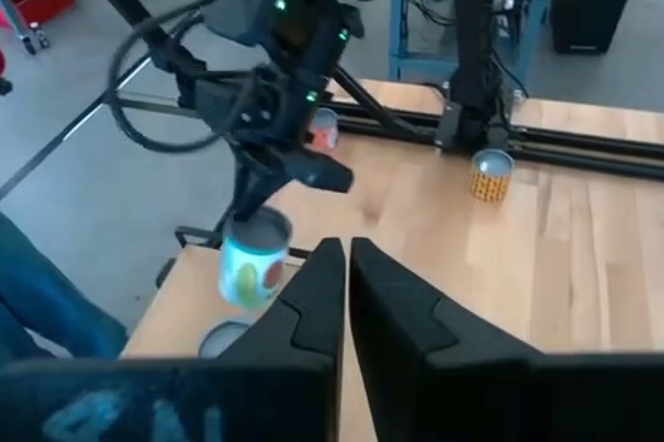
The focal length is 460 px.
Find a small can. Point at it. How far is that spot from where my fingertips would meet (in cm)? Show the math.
Where the fingertips would meet: at (343, 263), depth ≈ 10.9 cm
Small can: at (255, 237), depth ≈ 45.9 cm
Forward = object depth − fingertip depth = 45.9 − 10.9 = 35.0 cm
Right of the fingertips ≈ -5.4 cm
Down from the fingertips ≈ 3.3 cm
Distance = √(forward² + right² + down²) = √(35.0² + (-5.4)² + 3.3²) = 35.6 cm
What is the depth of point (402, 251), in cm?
71.9
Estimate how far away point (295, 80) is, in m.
0.380
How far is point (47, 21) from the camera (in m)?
3.586
